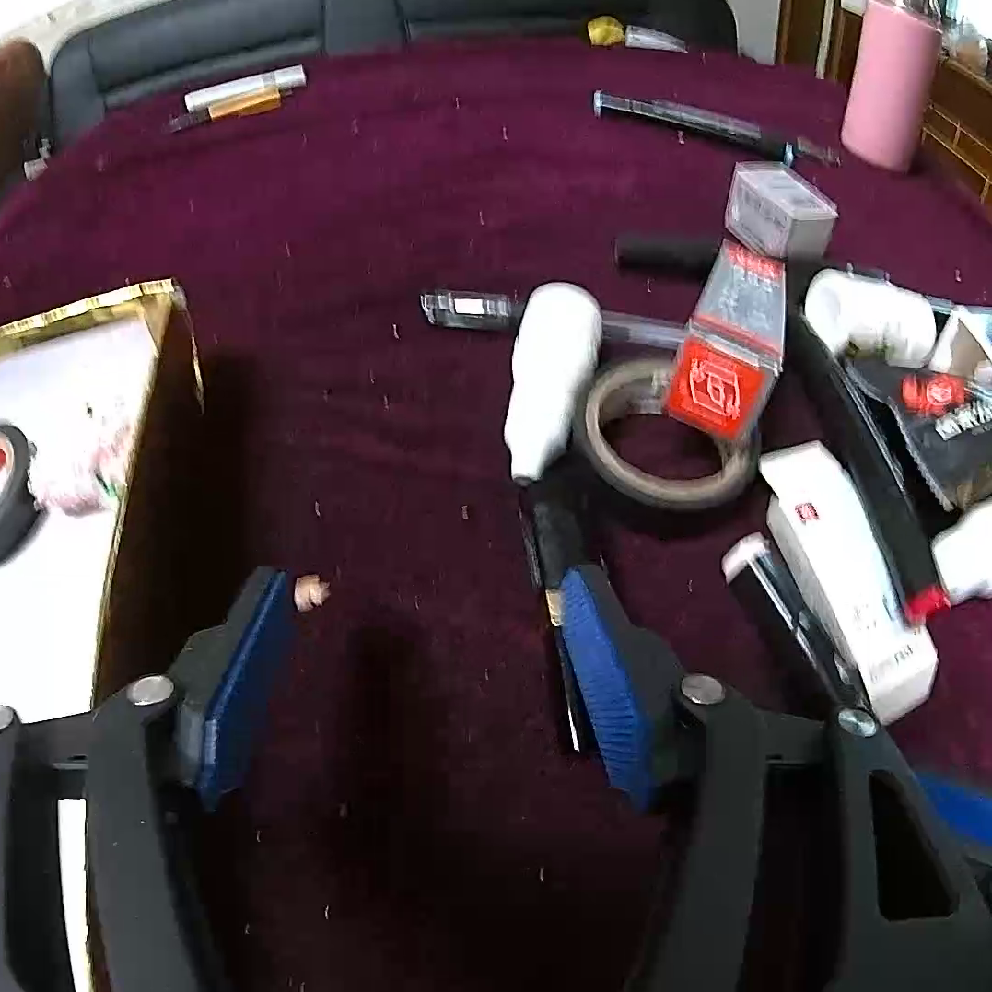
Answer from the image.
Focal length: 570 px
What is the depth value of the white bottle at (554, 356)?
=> 6.6in
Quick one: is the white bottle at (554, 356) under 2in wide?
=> Yes
